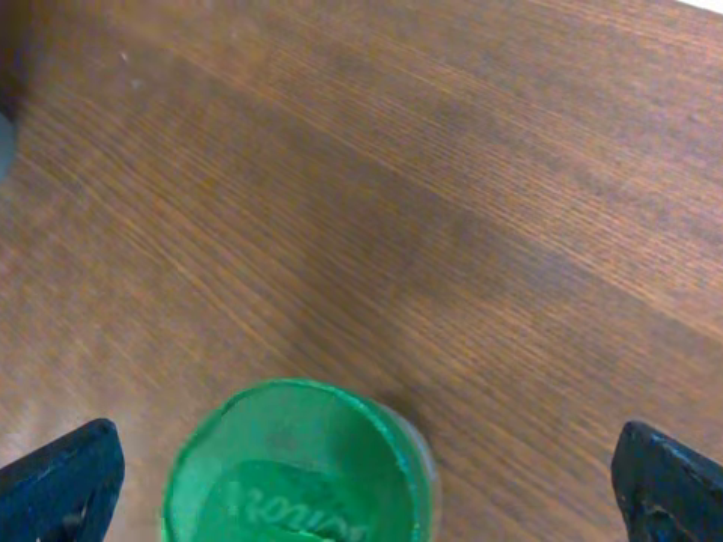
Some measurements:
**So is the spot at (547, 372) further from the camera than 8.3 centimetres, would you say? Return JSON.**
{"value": true}

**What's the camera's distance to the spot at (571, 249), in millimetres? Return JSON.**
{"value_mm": 215}

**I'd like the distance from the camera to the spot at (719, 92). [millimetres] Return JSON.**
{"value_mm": 225}

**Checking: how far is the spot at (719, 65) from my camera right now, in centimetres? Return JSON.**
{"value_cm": 23.0}

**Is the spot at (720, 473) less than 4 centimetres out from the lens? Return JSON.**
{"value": false}

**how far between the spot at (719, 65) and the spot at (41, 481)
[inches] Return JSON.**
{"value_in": 11.8}

